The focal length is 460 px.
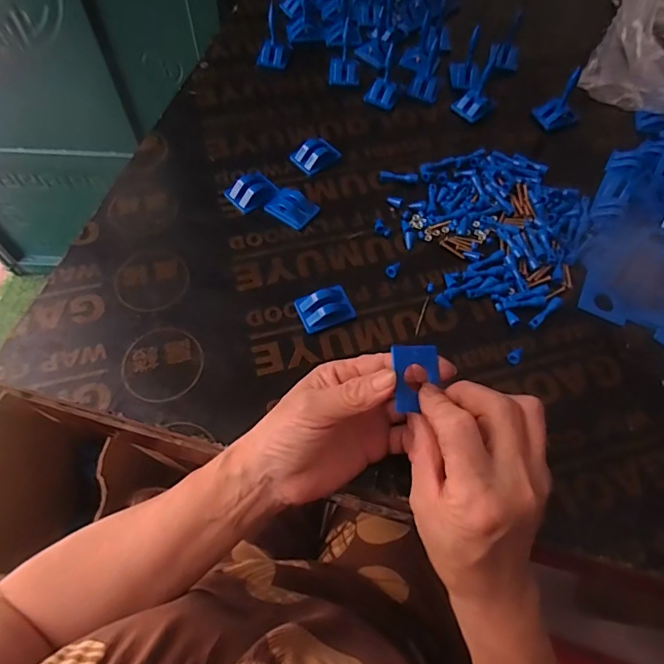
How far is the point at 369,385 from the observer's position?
280 mm

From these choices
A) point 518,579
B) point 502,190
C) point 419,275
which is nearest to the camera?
point 518,579

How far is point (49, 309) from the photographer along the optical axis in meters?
0.382

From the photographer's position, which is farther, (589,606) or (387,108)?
(589,606)

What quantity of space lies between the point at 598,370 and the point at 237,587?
1.135 ft

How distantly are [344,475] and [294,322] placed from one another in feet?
0.448

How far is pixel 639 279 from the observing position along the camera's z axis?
0.420 meters

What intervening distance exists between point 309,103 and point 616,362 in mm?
410

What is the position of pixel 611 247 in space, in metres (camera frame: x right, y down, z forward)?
(0.263, -0.080, 0.438)

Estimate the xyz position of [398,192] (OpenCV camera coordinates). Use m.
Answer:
(0.067, -0.139, 0.464)

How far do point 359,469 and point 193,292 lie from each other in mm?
206

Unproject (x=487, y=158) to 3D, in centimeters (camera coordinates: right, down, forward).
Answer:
(16.2, -18.2, 48.5)

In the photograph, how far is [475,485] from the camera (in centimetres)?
23.6

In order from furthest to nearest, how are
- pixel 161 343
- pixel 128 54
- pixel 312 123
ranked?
pixel 128 54
pixel 312 123
pixel 161 343

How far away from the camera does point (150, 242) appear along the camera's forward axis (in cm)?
42.2

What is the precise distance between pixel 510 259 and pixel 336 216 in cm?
16.6

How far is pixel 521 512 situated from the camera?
9.34 inches

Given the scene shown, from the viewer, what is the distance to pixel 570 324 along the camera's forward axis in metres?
0.403

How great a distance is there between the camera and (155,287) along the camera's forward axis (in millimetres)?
396

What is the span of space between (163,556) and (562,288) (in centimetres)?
38.5

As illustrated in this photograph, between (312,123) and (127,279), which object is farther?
(312,123)

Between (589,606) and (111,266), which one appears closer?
(111,266)

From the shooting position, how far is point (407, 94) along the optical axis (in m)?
0.532
